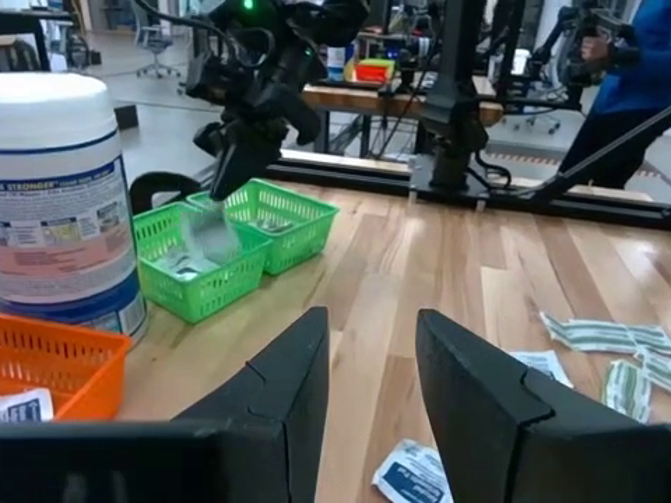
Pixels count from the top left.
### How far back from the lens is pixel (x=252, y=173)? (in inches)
18.7 inches

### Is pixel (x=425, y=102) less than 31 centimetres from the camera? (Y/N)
N

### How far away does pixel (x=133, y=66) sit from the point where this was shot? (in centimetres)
620.6 centimetres

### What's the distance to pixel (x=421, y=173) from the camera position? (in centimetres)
78.7 centimetres

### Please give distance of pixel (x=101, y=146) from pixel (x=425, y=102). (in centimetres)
51.5 centimetres

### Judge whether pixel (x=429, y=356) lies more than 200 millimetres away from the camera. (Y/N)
N

